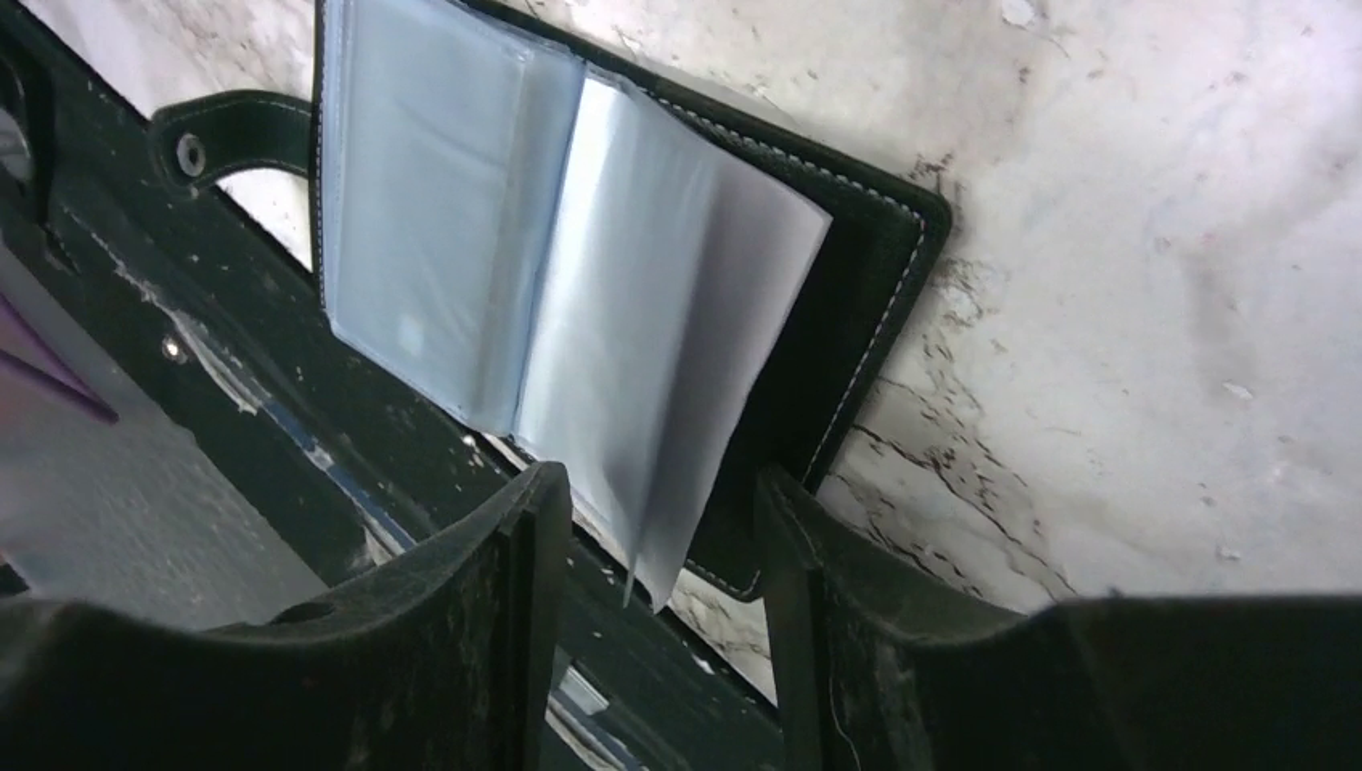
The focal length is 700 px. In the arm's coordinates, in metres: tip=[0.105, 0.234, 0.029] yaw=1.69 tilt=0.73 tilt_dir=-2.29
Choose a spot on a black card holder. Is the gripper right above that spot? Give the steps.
Black card holder: pixel (228, 132)
Spot straight below the gripper: (666, 473)
Error right in the image ≈ -0.121 m
Error up in the image ≈ 0.072 m
Image right, in the arm's axes = (cos(yaw), sin(yaw)) = (cos(1.69), sin(1.69)) = (-0.119, 0.993)
Image up, in the arm's axes = (-sin(yaw), cos(yaw)) = (-0.993, -0.119)
Move = error right * image right + error up * image up = -0.121 * (-0.119, 0.993) + 0.072 * (-0.993, -0.119) = (-0.057, -0.129) m
Target = tip + move = (0.105, 0.234) + (-0.057, -0.129) = (0.048, 0.105) m
Length of the move = sqrt((-0.057)^2 + (-0.129)^2) = 0.141 m
Lined up (within 0.02 m)? 0.141 >= 0.02, so no
